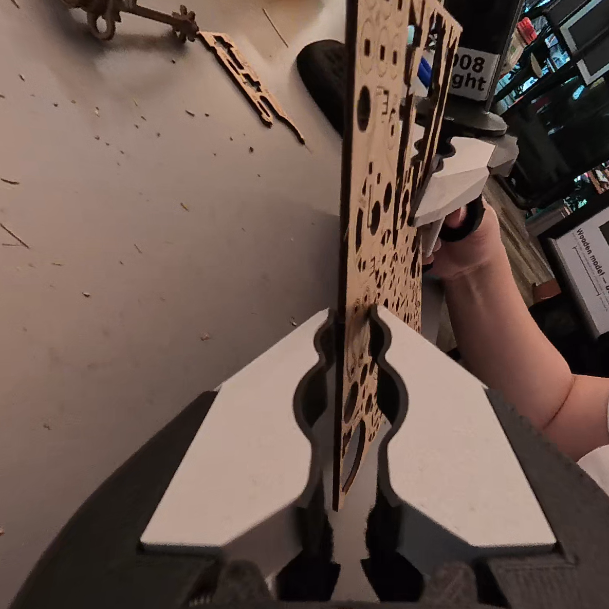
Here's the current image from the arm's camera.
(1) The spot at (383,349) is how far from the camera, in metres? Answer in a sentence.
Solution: In this image, the depth of the spot at (383,349) is roughly 0.113 metres.
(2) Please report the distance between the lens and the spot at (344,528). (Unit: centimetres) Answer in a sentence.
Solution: The range from the camera to the spot at (344,528) is 17.8 centimetres.
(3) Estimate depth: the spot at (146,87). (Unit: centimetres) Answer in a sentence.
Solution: Measured from the camera, the spot at (146,87) is 23.7 centimetres away.
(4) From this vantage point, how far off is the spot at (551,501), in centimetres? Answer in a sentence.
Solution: Seen from the camera, the spot at (551,501) lies at a depth of 6.1 centimetres.
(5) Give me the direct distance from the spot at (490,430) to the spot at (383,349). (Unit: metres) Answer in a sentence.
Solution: A straight line from the spot at (490,430) to the spot at (383,349) would be 0.041 metres long.
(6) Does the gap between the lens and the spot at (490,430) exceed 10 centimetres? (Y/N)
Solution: N
